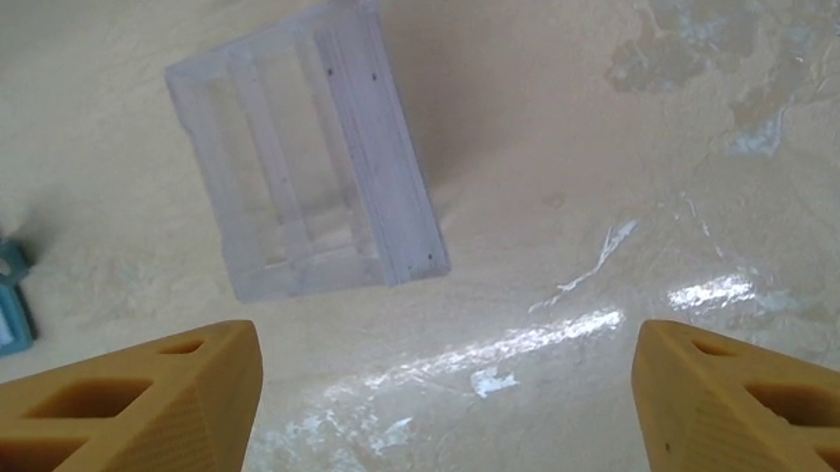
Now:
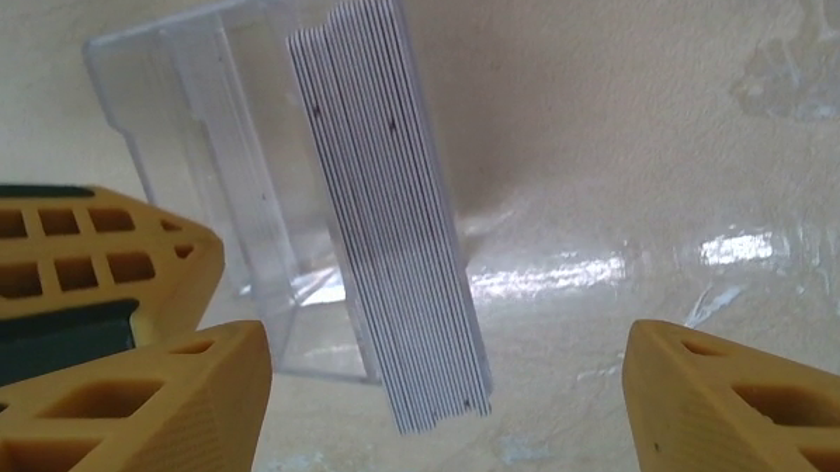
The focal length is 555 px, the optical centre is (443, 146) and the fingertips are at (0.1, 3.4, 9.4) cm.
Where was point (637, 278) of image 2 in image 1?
[562, 223]
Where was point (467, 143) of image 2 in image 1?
[433, 131]
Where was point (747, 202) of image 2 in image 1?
[630, 155]
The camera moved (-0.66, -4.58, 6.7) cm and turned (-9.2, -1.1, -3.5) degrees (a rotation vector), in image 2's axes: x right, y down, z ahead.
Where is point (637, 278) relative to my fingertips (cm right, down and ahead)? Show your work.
Match in image 1: (562, 223)
Lens distortion: small
Without the rotation = (562, 223) rotated by (9.2, 1.1, 3.5) degrees = (570, 141)
Parallax in y = 141 − 278 = -137 px
Pixels from centre = 141 − 146 = -5 px
Depth = (focal length × move down − pixels from centre × move ahead) / parallax = (555 × (-4.58) − (-5) × 6.7) / (-137) = (-2541.9 − (-33.5)) / (-137) = -2508.4 / (-137) = 18.3 cm
Right of the camera = (x − centre x) × depth / focal length = (637 − 443) × 18.3 / 555 = 6.4 cm
Down from the camera = (y − centre y) × depth / focal length = (278 − 146) × 18.3 / 555 = 4.4 cm
From the fingertips = (right, down, depth) − fingertips = (6.4, 4.4, 18.3) − (0.1, 3.4, 9.4) = (6.3, 1.0, 8.9) cm
Would closing now pinch that exact spot? no
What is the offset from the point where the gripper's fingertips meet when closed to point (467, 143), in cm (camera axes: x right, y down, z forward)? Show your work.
Match in image 1: (433, 131)
Lens distortion: small
Without the rotation = (433, 131) rotated by (9.2, 1.1, 3.5) degrees = (447, 40)
Parallax in y = 40 − 143 = -103 px
Pixels from centre = 40 − 146 = -106 px
Depth = (focal length × move down − pixels from centre × move ahead) / parallax = (555 × (-4.58) − (-106) × 6.7) / (-103) = (-2541.9 − (-710.2)) / (-103) = -1831.7 / (-103) = 17.8 cm
Right of the camera = (x − centre x) × depth / focal length = (467 − 443) × 17.8 / 555 = 0.8 cm
Down from the camera = (y − centre y) × depth / focal length = (143 − 146) × 17.8 / 555 = -0.1 cm
From the fingertips = (right, down, depth) − fingertips = (0.8, -0.1, 17.8) − (0.1, 3.4, 9.4) = (0.7, -3.5, 8.4) cm
Would closing now pinch that exact spot? no
